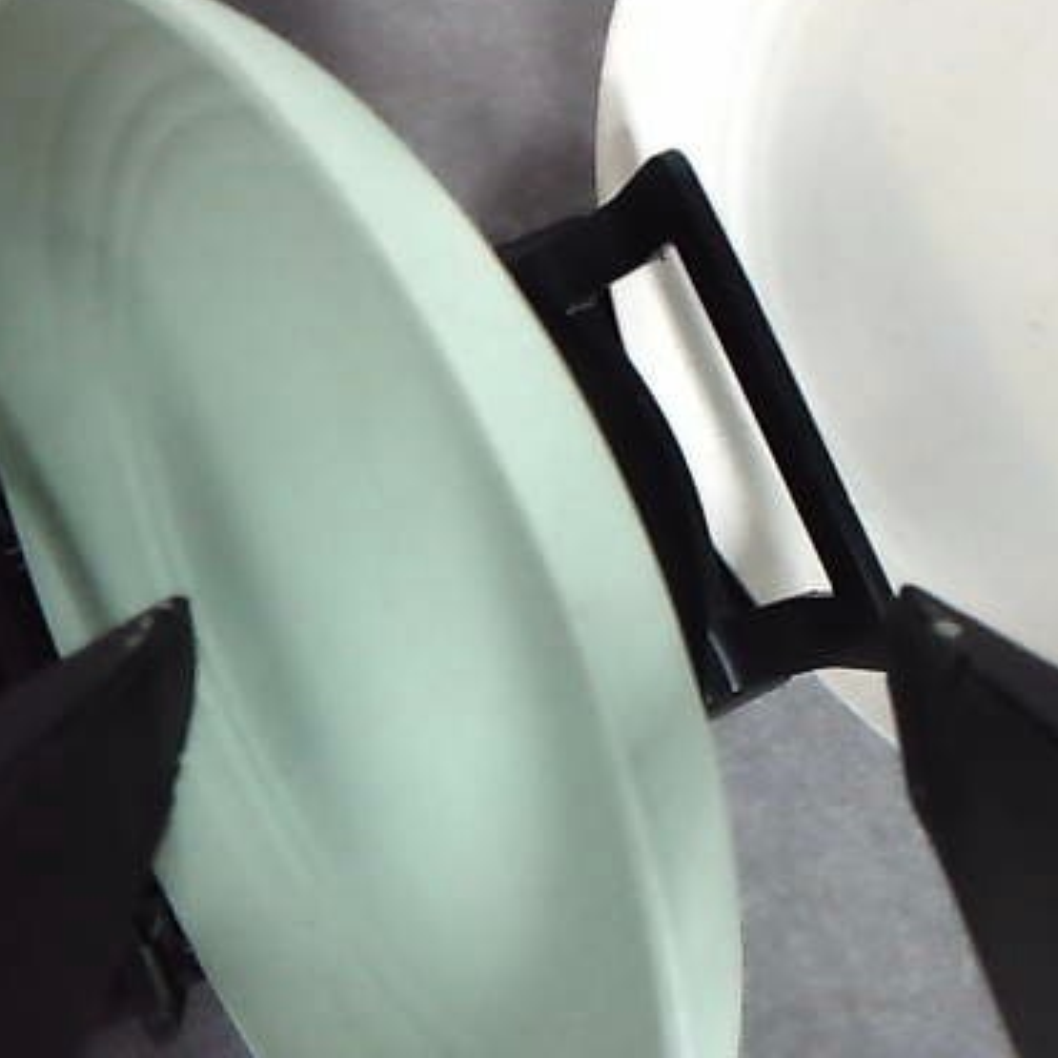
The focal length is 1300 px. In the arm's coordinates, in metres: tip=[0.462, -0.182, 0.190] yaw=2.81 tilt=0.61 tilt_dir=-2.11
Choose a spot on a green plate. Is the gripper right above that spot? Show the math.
Green plate: pixel (275, 398)
Spot straight below the gripper: (540, 635)
Error right in the picture ≈ -0.032 m
Error up in the picture ≈ 0.038 m
Picture right, in the arm's axes = (cos(yaw), sin(yaw)) = (cos(2.81), sin(2.81)) = (-0.946, 0.326)
Picture up, in the arm's axes = (-sin(yaw), cos(yaw)) = (-0.326, -0.946)
Move = error right * picture right + error up * picture up = -0.032 * (-0.946, 0.326) + 0.038 * (-0.326, -0.946) = (0.018, -0.046) m
Target = tip + move = (0.462, -0.182) + (0.018, -0.046) = (0.480, -0.228) m
Length of the move = sqrt(0.018^2 + (-0.046)^2) = 0.049 m
Lined up (within 0.02 m)? 0.049 >= 0.02, so no
